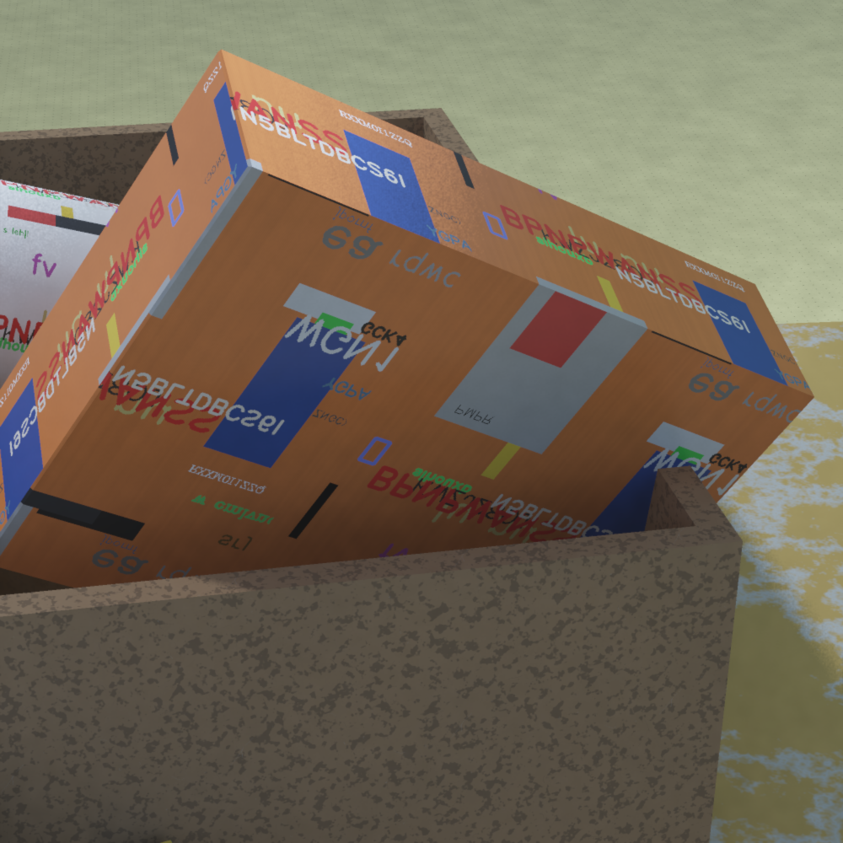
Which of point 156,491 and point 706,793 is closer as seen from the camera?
point 156,491

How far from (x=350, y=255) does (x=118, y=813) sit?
0.185 meters

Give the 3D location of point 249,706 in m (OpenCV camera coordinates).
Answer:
(-0.051, 0.085, 0.615)

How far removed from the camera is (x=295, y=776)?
63.2 cm

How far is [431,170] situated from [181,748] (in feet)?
0.617

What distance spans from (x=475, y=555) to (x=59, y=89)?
290.7 centimetres

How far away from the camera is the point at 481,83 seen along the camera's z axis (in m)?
3.473

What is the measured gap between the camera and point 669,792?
66.8 centimetres

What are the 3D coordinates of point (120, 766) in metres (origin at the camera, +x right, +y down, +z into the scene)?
(-0.090, 0.103, 0.615)

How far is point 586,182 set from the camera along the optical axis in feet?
10.105

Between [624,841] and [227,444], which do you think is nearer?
[227,444]

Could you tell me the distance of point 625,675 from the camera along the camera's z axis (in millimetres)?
642

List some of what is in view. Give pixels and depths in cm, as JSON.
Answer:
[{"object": "box", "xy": [363, 358], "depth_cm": 60.7}]

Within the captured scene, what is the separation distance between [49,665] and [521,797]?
0.160 metres

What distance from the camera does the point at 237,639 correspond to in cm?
60.4

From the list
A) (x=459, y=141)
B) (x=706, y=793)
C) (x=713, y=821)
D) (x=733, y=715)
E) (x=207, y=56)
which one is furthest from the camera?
(x=207, y=56)

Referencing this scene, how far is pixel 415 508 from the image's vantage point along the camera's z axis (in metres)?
0.655

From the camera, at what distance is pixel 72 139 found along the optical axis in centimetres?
92.7
